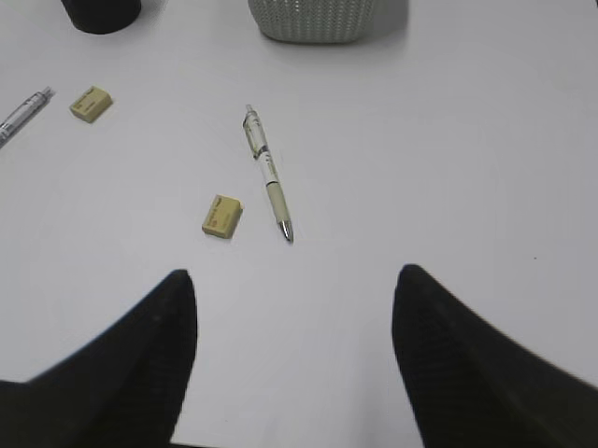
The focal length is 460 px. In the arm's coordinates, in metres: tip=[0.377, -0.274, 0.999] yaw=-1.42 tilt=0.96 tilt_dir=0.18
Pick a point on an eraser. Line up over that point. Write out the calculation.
Eraser: at (222, 215)
Going straight down, the gripper lands at: (304, 409)
Error right in the image ≈ -0.063 m
Error up in the image ≈ 0.144 m
Image right, in the arm's axes = (cos(yaw), sin(yaw)) = (cos(-1.42), sin(-1.42)) = (0.150, -0.989)
Image up, in the arm's axes = (-sin(yaw), cos(yaw)) = (0.989, 0.150)
Move = error right · image right + error up · image up = -0.063 · (0.150, -0.989) + 0.144 · (0.989, 0.150) = (0.133, 0.084) m
Target = tip + move = (0.377, -0.274) + (0.133, 0.084) = (0.510, -0.190) m
Distance to move = √(0.133² + 0.084²) = 0.157 m
Already lined up (within 0.02 m)? 0.157 ≥ 0.02, so no
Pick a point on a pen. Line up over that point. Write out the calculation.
Pen: at (268, 174)
Going straight down, the gripper lands at: (304, 409)
Error right in the image ≈ -0.026 m
Error up in the image ≈ 0.186 m
Image right, in the arm's axes = (cos(yaw), sin(yaw)) = (cos(-1.42), sin(-1.42)) = (0.150, -0.989)
Image up, in the arm's axes = (-sin(yaw), cos(yaw)) = (0.989, 0.150)
Move = error right · image right + error up · image up = -0.026 · (0.150, -0.989) + 0.186 · (0.989, 0.150) = (0.180, 0.054) m
Target = tip + move = (0.377, -0.274) + (0.180, 0.054) = (0.557, -0.220) m
Distance to move = √(0.180² + 0.054²) = 0.188 m
Already lined up (within 0.02 m)? 0.188 ≥ 0.02, so no
